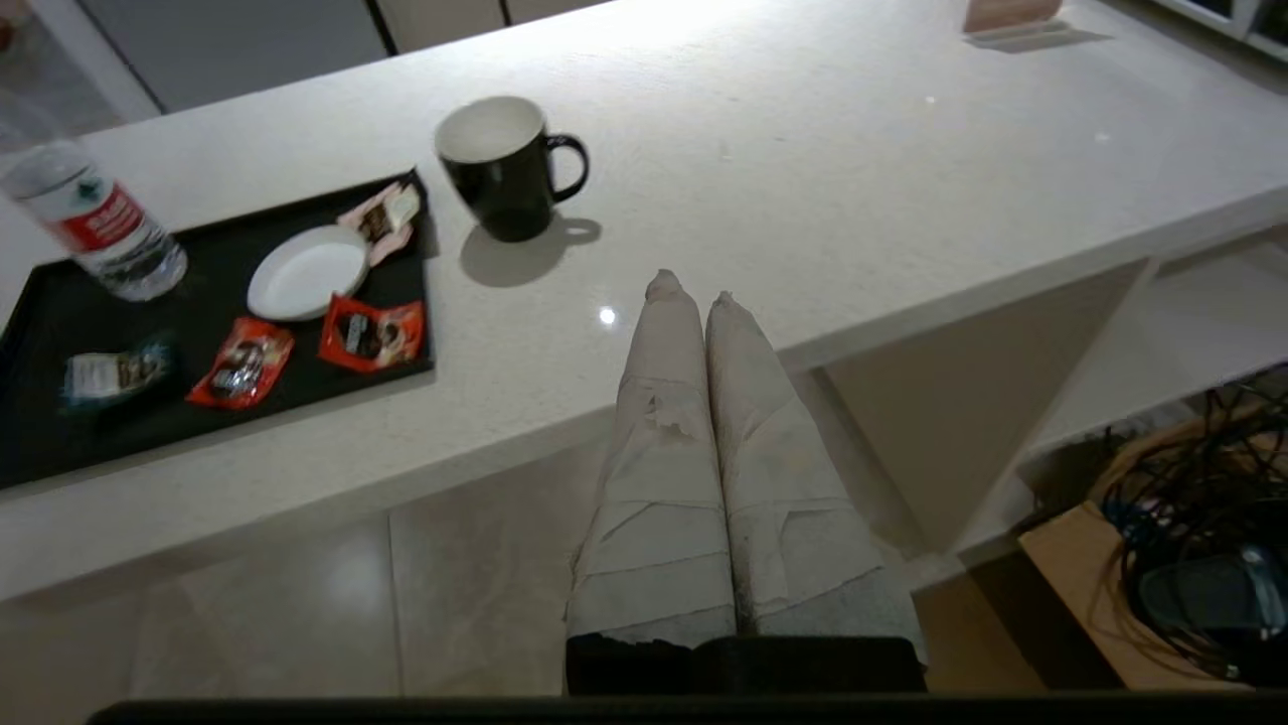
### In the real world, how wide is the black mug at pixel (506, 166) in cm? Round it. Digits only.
11

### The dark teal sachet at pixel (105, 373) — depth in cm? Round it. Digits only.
48

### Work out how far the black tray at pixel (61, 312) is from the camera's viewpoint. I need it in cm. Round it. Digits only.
55

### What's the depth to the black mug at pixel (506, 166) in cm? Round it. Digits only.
48

